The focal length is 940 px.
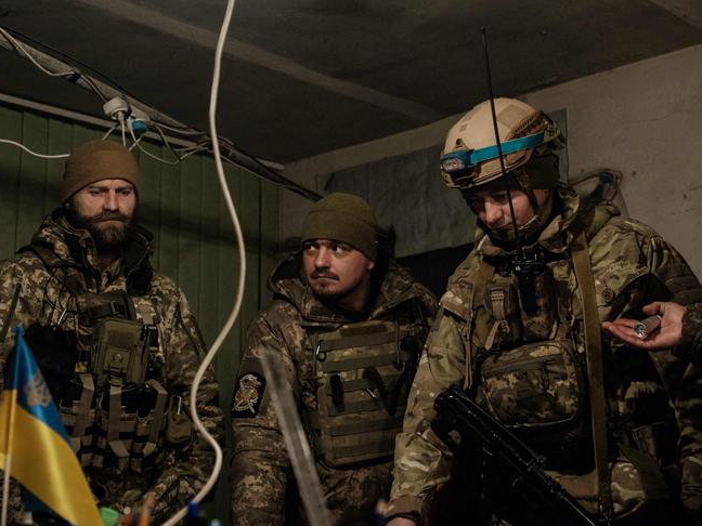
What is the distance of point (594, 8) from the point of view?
4074mm

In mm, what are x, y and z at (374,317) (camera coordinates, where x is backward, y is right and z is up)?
(-4309, 106, -248)

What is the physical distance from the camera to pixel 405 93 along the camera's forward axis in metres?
5.06

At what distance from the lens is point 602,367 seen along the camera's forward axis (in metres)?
3.29

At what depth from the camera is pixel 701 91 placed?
174 inches

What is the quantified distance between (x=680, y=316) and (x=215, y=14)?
7.66ft

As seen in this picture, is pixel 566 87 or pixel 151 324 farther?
pixel 566 87

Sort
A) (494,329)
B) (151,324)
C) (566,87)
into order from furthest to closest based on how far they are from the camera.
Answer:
(566,87), (151,324), (494,329)

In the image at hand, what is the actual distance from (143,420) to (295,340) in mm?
760

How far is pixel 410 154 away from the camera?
5583 mm

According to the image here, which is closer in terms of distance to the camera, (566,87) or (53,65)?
(53,65)

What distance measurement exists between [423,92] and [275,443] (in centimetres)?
209

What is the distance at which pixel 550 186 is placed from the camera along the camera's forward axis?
3.51 meters

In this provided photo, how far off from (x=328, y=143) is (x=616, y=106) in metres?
1.87

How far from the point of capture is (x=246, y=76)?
4761 millimetres

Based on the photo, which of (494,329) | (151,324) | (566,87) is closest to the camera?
(494,329)

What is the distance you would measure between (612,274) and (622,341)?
29cm

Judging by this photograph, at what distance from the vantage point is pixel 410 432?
3.46 meters

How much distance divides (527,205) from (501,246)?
192 mm

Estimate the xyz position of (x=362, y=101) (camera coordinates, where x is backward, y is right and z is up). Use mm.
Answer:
(-5152, 63, 892)

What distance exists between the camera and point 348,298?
4.41 metres

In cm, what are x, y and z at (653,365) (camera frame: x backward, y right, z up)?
(-330, 104, -35)
